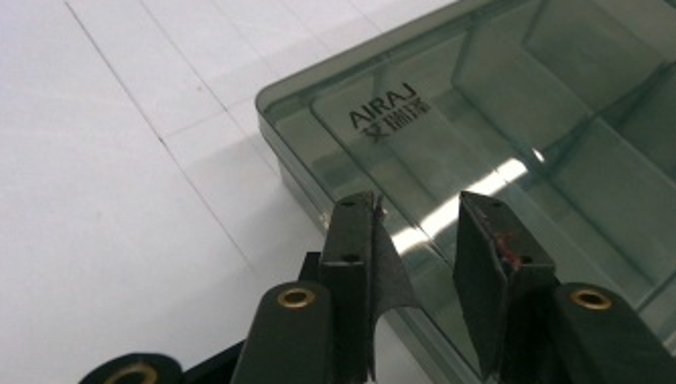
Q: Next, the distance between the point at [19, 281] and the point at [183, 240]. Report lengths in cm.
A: 5.7 centimetres
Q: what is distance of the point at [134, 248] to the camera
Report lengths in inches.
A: 7.2 inches
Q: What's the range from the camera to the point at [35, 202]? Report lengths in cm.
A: 18.0 centimetres
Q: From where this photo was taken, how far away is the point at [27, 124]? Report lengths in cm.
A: 20.4 centimetres
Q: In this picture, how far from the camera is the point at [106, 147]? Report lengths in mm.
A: 213 millimetres
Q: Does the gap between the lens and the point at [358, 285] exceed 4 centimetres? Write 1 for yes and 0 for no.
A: 1
